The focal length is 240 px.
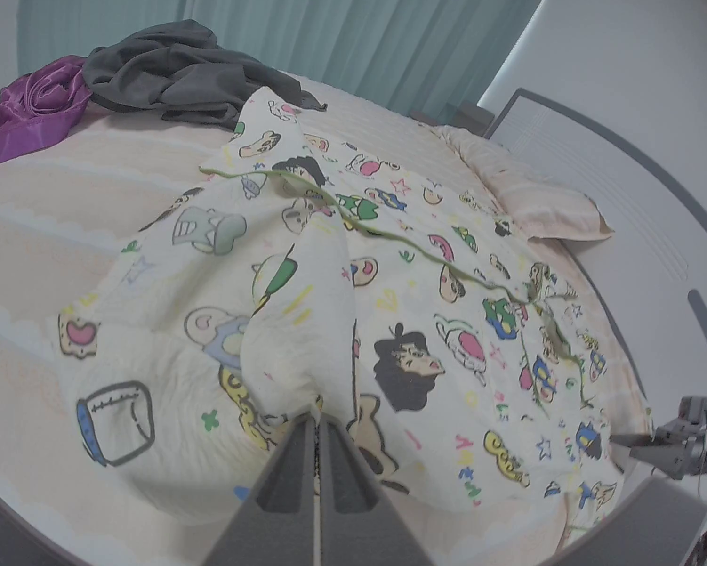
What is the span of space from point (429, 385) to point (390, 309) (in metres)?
0.059

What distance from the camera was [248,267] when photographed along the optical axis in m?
0.140

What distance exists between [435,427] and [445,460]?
1.9cm

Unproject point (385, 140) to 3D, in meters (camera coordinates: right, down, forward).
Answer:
(0.079, -0.316, 0.503)

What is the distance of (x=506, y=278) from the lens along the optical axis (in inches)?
11.69

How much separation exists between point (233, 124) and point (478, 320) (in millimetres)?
344

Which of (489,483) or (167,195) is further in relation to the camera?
(167,195)

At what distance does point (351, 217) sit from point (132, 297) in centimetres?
17.2

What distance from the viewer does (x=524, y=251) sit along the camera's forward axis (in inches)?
13.87

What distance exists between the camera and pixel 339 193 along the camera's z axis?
0.225 meters

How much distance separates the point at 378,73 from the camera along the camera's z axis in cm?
112.5

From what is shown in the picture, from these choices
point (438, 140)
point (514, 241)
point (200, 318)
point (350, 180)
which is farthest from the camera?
point (438, 140)

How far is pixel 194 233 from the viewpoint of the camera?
118 mm

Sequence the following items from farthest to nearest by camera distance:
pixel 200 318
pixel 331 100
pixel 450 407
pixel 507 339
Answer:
pixel 331 100 → pixel 507 339 → pixel 450 407 → pixel 200 318

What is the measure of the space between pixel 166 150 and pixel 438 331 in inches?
11.78

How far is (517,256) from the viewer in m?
0.346

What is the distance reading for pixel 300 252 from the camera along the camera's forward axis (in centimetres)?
11.9

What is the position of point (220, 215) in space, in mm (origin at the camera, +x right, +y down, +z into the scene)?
(-81, -43, 135)

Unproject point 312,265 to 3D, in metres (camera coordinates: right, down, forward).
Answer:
(-0.019, -0.008, 0.115)

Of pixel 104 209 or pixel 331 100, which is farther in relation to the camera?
pixel 331 100

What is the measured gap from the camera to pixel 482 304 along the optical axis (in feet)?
0.752

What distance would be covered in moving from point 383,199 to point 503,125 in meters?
1.269
